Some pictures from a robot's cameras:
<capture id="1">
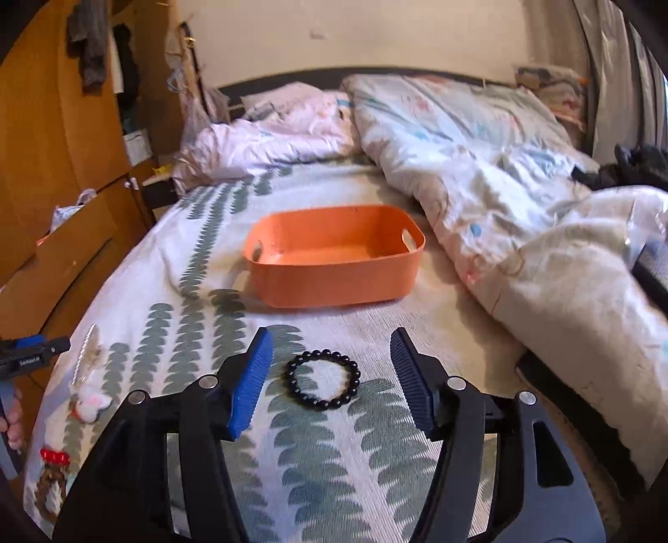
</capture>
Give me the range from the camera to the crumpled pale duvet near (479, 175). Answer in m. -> roughly 0.350m
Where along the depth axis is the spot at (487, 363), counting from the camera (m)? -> roughly 0.205m
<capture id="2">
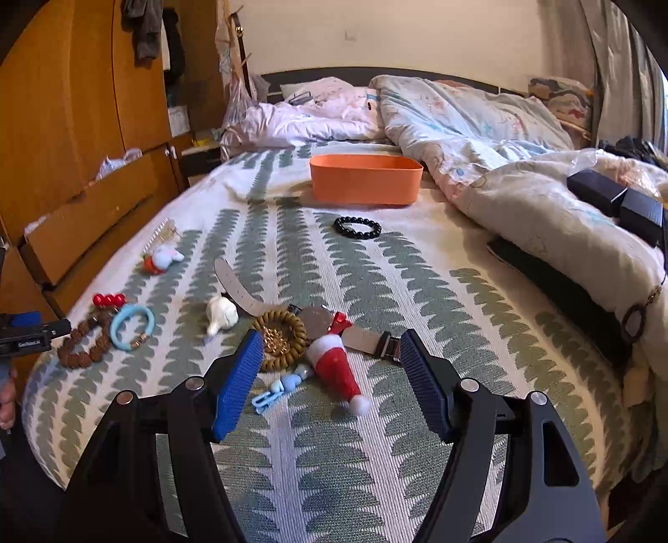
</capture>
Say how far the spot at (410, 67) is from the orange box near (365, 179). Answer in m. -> roughly 1.599m
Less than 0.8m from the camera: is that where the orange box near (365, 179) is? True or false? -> true
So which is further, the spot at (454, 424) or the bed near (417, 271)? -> the bed near (417, 271)
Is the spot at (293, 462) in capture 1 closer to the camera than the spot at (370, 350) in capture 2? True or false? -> true
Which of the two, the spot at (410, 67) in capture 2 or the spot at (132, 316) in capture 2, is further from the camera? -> the spot at (410, 67) in capture 2
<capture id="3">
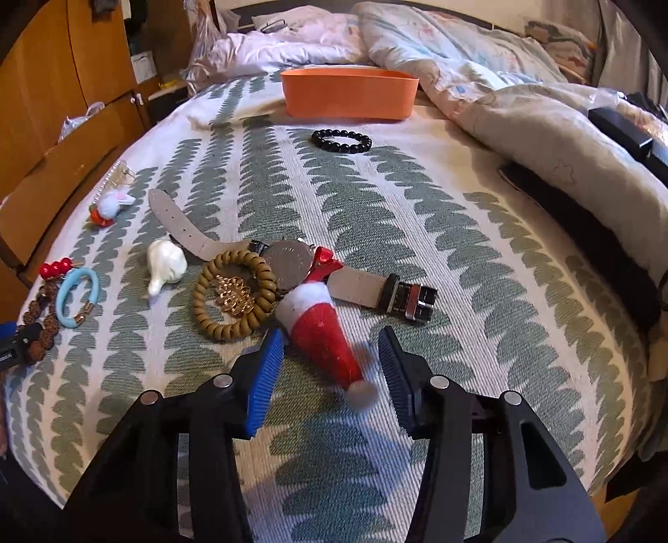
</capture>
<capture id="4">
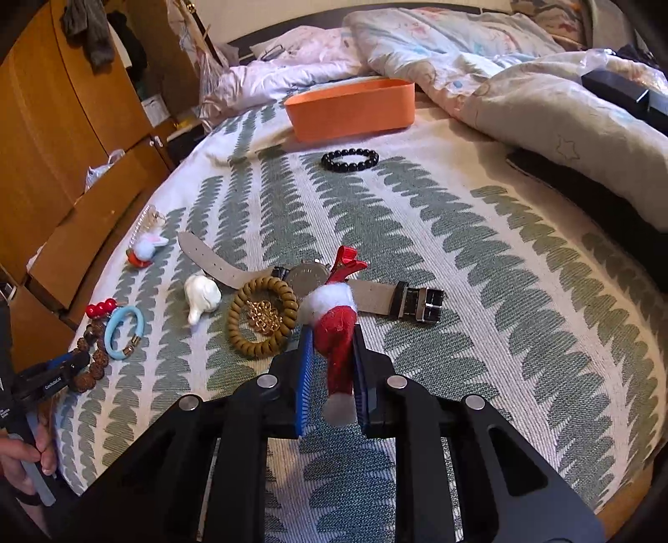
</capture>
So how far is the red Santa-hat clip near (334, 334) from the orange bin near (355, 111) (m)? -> roughly 0.315m
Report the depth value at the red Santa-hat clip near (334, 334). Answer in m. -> roughly 0.114m
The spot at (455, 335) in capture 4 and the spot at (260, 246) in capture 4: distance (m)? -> roughly 0.169m
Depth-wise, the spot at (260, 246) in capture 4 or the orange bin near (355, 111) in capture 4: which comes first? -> the spot at (260, 246) in capture 4
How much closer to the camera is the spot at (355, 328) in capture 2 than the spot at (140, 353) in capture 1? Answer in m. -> 0.047m
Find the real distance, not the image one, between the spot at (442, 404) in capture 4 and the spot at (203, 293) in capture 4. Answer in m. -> roughly 0.181m
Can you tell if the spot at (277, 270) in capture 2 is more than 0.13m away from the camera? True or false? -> true
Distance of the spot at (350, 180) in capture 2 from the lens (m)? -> roughly 0.401m
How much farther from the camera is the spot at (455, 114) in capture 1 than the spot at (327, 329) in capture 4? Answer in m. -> 0.725m
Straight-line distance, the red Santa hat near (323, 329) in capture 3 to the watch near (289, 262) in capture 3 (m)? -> roughly 0.054m
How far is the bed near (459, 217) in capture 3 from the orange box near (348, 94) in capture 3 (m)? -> roughly 0.231m
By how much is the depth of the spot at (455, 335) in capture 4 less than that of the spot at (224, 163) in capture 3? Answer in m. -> 0.142m
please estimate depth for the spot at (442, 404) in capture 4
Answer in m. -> roughly 0.066m
